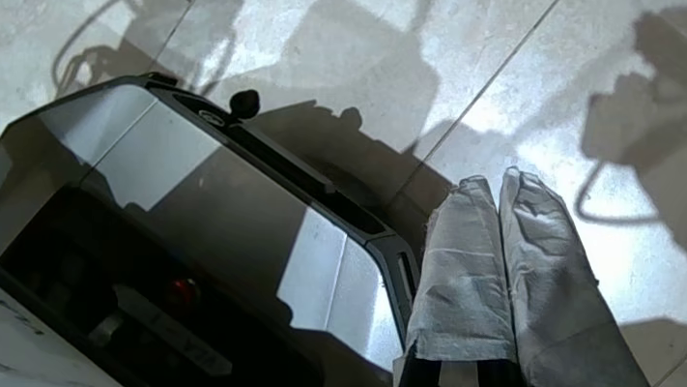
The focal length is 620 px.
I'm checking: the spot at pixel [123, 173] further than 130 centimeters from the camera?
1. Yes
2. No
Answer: 2
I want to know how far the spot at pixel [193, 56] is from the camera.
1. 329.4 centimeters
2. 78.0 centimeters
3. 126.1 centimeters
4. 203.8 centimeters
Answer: 2
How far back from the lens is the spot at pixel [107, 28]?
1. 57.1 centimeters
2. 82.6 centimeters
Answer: 2
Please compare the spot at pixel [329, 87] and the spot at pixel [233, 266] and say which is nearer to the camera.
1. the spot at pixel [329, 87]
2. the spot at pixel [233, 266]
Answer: 2
